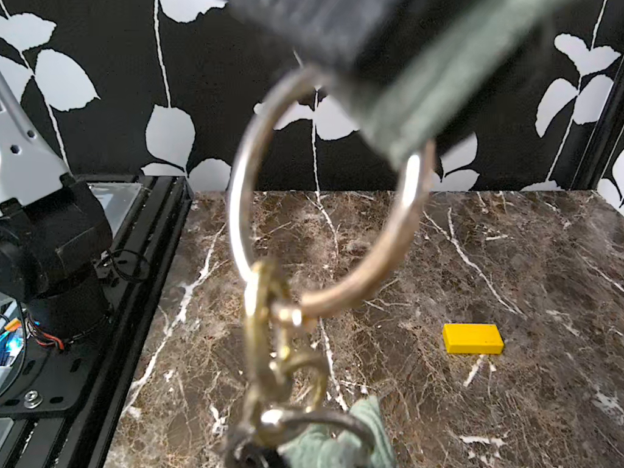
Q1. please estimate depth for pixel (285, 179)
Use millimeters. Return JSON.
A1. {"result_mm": 717}

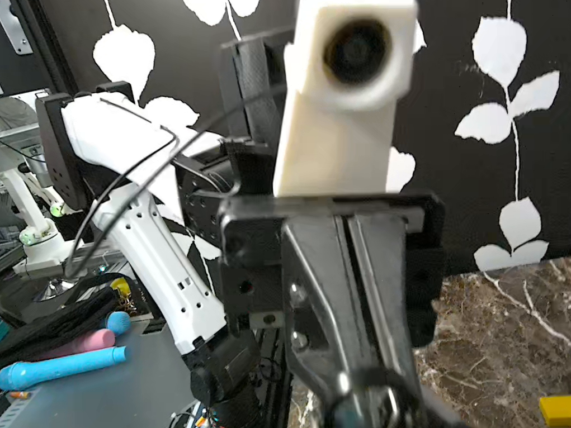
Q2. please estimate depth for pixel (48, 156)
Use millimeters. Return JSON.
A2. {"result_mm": 415}

